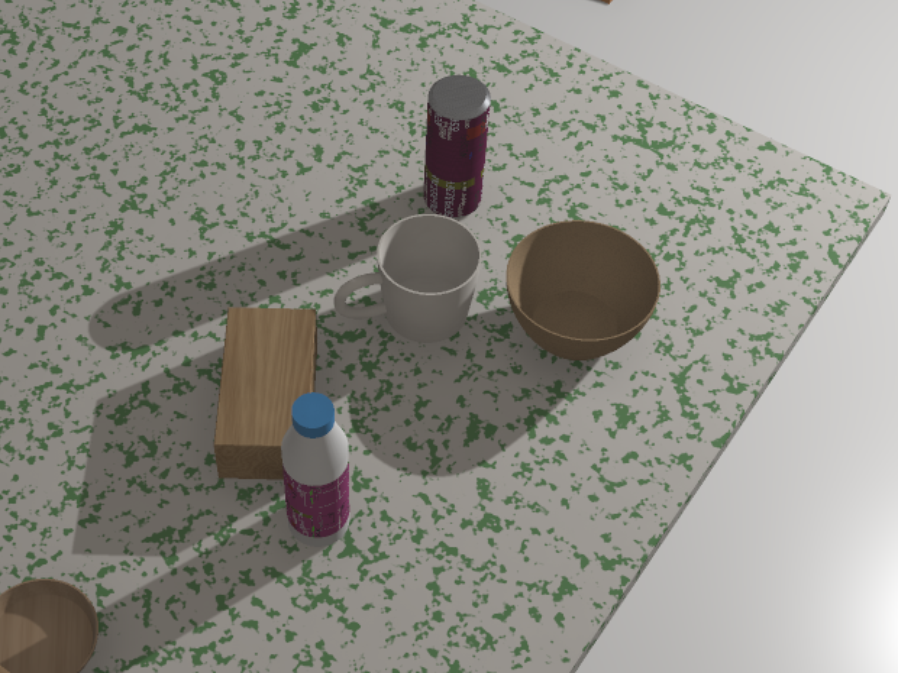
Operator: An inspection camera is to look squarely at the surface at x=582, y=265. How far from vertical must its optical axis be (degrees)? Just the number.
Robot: 62
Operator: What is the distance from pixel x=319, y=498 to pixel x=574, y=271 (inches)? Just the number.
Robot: 13.3
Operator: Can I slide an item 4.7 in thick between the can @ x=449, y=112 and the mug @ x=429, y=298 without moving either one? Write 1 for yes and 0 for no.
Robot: 0
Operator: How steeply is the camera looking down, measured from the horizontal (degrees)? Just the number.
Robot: 54
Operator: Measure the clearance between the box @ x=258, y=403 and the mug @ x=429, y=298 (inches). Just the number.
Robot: 0.7
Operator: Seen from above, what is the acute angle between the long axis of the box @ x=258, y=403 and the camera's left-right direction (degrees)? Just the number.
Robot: 90
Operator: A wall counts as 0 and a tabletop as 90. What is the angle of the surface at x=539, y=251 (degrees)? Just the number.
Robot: 18
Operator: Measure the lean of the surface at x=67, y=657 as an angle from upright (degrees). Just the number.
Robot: 90
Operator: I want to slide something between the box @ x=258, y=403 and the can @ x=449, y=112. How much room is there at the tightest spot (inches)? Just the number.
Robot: 7.0
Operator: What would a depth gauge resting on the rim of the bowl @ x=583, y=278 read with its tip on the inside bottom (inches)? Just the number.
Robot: 2.5
